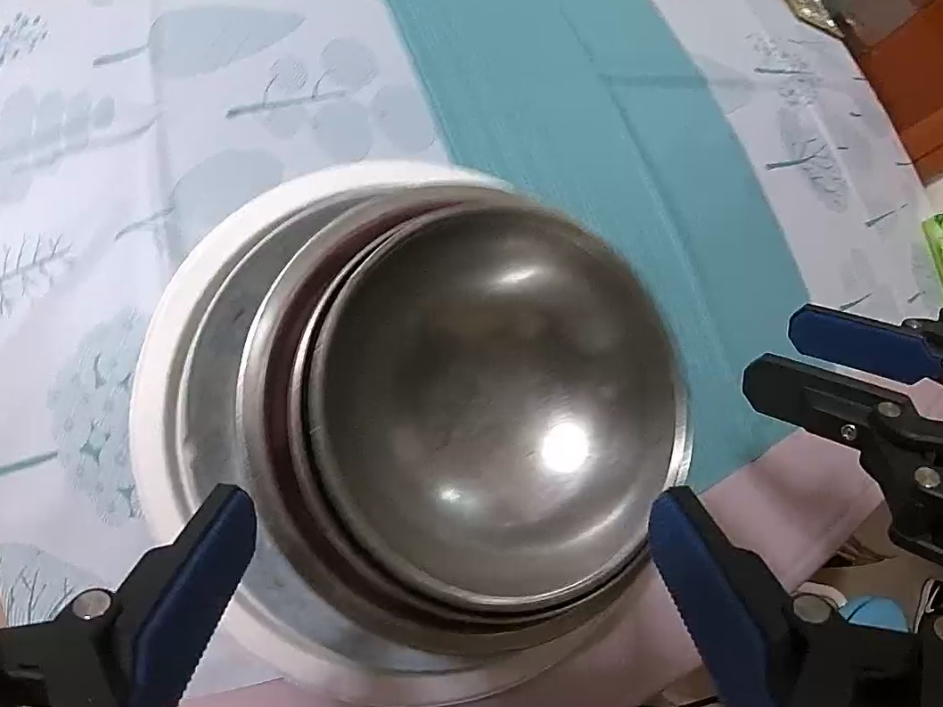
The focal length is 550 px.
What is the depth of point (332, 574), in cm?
13.3
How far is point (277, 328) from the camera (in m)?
0.140
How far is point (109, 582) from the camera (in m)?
0.171
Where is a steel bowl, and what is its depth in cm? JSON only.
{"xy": [496, 395], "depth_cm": 14.8}
